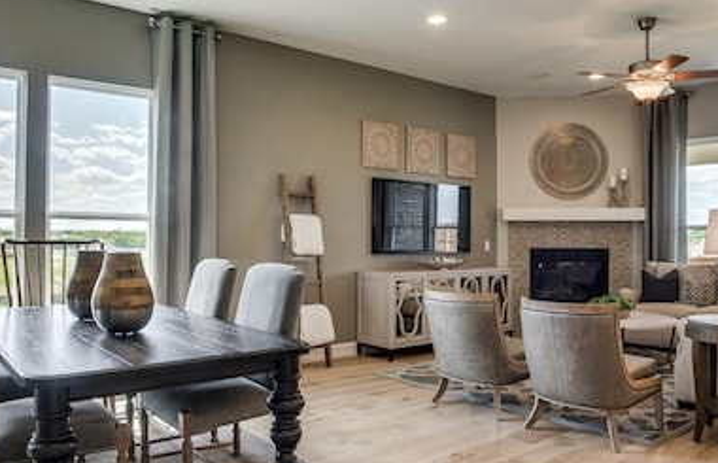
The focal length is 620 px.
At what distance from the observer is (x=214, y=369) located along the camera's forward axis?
218 centimetres

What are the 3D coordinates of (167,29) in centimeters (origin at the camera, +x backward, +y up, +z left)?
(-467, 153, 146)

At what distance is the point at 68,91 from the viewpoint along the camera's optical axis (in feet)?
14.6

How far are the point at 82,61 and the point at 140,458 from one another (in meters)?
2.93

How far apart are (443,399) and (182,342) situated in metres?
2.40

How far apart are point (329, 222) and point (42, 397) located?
4100 mm

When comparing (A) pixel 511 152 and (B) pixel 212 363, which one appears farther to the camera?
(A) pixel 511 152

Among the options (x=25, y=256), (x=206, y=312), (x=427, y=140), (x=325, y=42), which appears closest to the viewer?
(x=206, y=312)

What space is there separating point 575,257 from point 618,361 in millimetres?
4326

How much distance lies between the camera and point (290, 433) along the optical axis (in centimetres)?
239

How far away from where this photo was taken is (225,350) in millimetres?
2230

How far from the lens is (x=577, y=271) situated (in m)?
7.36

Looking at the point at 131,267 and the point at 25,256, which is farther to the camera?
the point at 25,256

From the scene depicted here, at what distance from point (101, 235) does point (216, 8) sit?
6.23ft

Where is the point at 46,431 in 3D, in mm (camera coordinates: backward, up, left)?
(-1839, -608, 950)

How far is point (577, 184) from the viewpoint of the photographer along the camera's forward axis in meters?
7.46

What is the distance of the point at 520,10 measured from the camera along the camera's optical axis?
4.64 meters

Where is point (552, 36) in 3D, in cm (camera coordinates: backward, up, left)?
(-525, 163, -162)

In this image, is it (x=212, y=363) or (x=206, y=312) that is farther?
(x=206, y=312)

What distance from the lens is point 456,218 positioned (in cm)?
691

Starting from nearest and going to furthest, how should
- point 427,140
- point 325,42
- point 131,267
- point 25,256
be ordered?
point 131,267, point 25,256, point 325,42, point 427,140

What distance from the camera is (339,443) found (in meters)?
3.37

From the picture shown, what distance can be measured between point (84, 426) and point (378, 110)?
4636 millimetres
